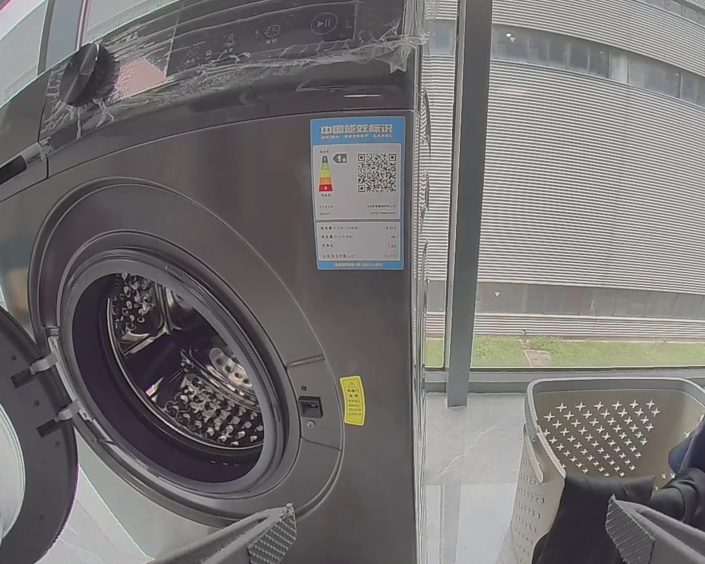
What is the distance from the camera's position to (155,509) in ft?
1.467

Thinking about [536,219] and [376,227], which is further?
[536,219]

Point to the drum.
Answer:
(178, 369)

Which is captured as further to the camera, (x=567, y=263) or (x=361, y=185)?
(x=567, y=263)

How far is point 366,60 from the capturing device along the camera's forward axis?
0.210 metres

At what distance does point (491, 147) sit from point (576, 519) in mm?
901

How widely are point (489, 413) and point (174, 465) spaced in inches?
33.26

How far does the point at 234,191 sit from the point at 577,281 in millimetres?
1033

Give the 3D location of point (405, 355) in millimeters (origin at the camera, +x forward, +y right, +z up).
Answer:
(270, 42, -59)

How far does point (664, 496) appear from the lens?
239mm

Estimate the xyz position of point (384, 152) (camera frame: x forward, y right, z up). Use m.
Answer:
(0.230, 0.019, 0.090)

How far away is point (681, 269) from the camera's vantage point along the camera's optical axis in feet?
2.668

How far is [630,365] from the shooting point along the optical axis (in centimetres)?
95.0

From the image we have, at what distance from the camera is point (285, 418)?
0.328 meters

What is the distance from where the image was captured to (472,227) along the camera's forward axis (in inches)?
32.51

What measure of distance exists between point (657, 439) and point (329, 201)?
2.413 feet

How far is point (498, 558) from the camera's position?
0.470 metres

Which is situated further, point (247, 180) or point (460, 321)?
point (460, 321)
